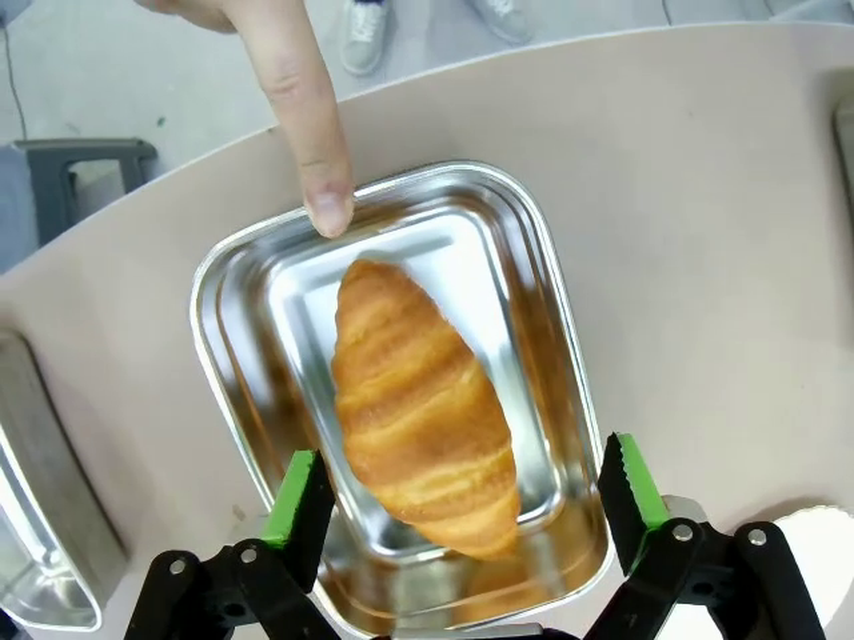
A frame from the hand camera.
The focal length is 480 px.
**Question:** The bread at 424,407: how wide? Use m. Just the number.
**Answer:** 0.063

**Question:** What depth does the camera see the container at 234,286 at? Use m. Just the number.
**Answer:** 0.175

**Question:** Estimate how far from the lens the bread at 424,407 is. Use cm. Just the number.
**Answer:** 17.7

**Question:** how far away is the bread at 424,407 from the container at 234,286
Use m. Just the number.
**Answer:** 0.086

